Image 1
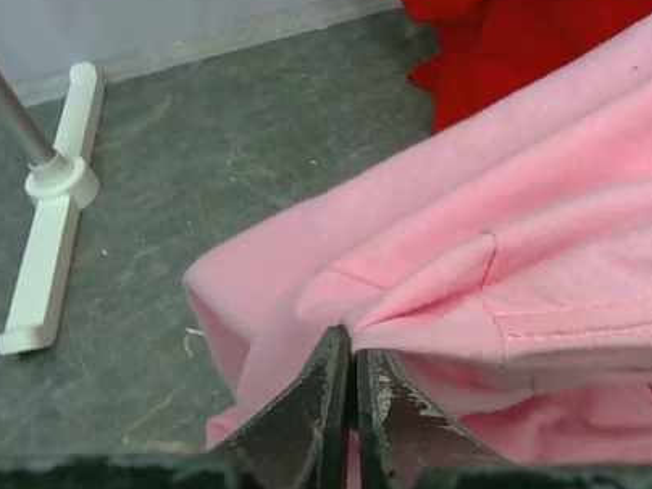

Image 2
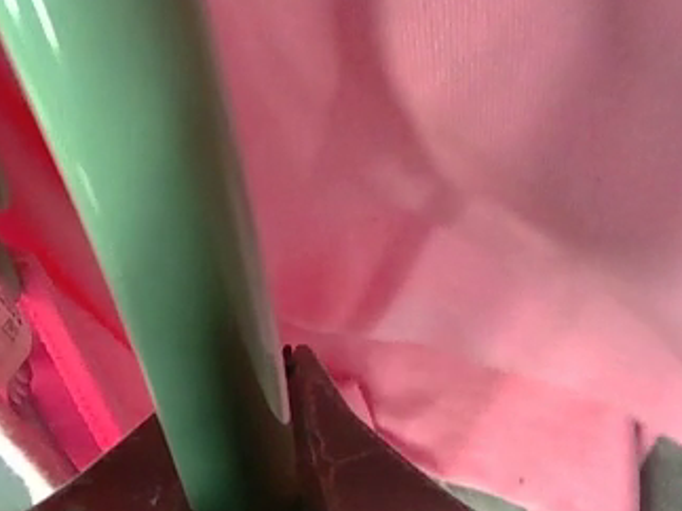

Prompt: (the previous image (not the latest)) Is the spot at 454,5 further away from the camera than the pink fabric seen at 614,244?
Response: Yes.

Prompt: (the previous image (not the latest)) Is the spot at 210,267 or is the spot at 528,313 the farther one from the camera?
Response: spot at 210,267

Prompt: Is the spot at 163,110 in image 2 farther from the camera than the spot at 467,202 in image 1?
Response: No.

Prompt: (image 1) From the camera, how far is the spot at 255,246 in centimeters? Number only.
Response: 22.1

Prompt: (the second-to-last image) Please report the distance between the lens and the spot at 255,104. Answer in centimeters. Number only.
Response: 63.2

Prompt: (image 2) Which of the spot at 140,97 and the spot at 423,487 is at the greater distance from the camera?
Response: spot at 423,487

